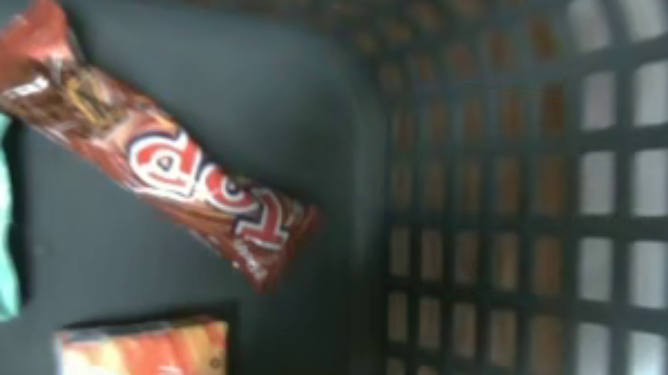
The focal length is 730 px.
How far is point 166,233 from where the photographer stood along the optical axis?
0.341m

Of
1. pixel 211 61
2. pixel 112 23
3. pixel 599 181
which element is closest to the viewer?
pixel 599 181

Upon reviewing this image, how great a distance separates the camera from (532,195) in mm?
321

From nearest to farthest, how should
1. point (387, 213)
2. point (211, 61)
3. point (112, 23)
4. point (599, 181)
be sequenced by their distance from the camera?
point (599, 181) → point (112, 23) → point (211, 61) → point (387, 213)

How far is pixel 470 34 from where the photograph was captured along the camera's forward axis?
1.089ft

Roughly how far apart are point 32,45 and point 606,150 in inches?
9.15

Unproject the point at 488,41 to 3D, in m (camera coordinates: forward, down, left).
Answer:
(0.326, -0.064, -0.067)

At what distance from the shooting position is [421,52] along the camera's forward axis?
0.360 meters

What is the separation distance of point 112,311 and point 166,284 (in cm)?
2.8

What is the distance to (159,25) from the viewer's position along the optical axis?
13.19 inches

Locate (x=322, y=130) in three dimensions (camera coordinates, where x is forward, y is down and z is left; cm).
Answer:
(38.5, -3.0, 0.7)

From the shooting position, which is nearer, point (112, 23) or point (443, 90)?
point (112, 23)

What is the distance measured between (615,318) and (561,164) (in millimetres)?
65

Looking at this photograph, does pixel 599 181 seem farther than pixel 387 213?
No

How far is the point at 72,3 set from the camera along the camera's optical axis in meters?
0.313

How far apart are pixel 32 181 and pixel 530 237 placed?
8.59 inches

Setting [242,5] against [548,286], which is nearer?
[548,286]

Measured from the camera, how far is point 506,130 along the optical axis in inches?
13.04

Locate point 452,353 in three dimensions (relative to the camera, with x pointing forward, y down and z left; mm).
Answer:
(355, 80, -56)

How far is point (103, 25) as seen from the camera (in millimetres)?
321

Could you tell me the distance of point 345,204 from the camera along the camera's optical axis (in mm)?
392

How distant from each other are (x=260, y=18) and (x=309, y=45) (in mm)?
34
